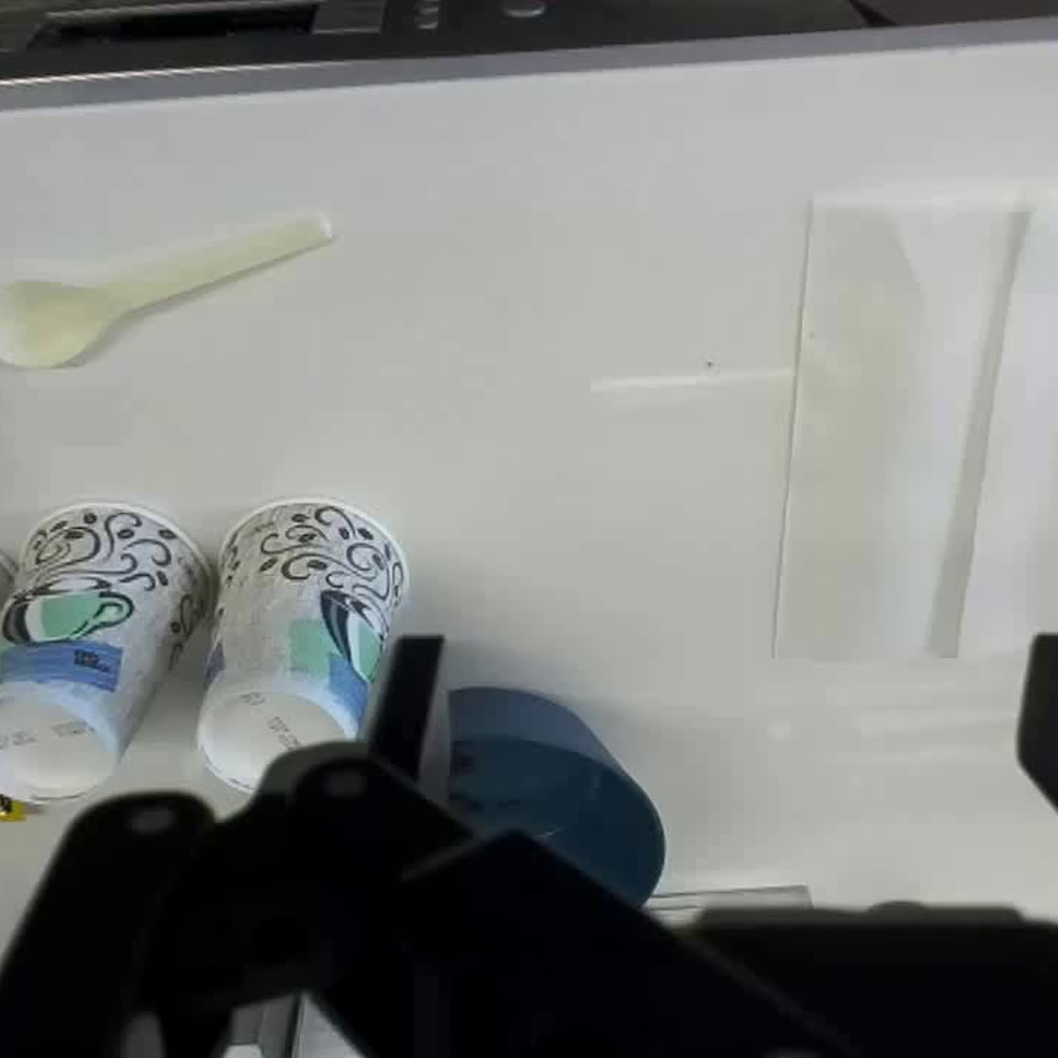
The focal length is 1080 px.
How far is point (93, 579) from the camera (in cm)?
45.5
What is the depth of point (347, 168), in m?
0.41
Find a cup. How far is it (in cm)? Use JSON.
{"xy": [110, 597], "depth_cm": 45.2}
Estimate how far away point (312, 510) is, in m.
0.49
